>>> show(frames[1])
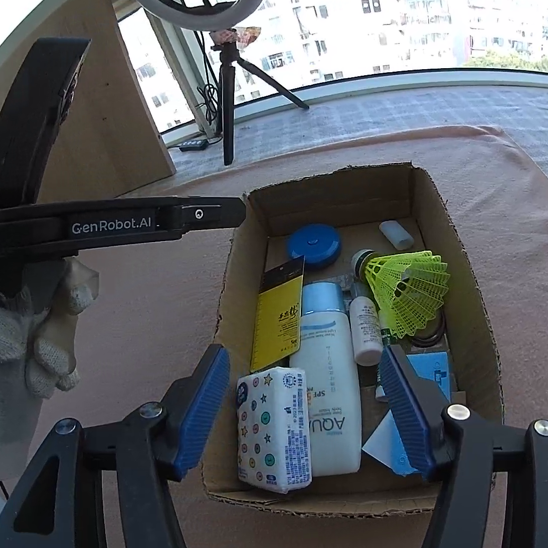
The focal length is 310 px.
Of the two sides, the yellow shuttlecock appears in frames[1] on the right.
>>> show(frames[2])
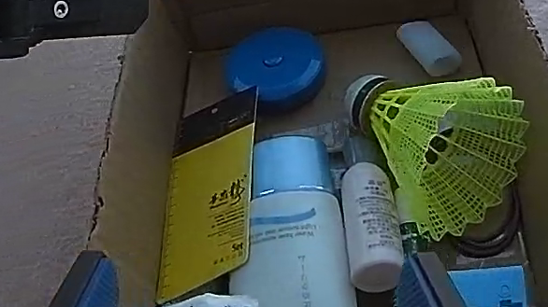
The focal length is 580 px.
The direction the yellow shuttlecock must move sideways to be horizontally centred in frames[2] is left.
